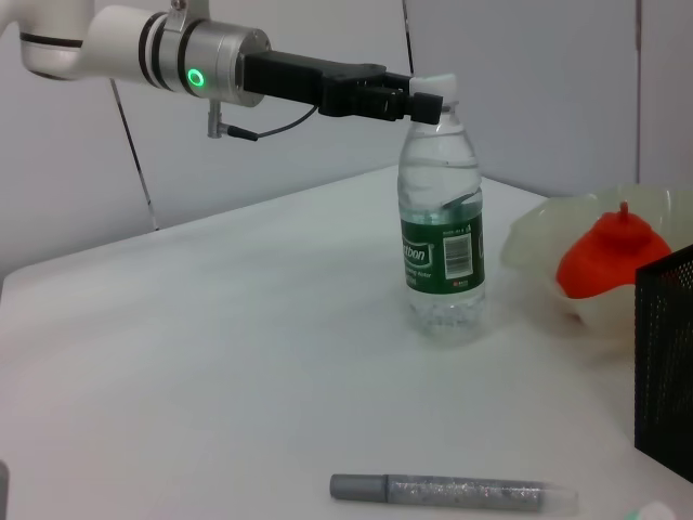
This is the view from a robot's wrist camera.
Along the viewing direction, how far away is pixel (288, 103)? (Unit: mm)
910 millimeters

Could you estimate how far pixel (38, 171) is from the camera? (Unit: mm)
814 millimeters

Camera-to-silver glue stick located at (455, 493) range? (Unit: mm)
344 millimeters

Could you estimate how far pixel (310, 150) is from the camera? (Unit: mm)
940 millimeters

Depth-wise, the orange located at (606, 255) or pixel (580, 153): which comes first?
the orange located at (606, 255)

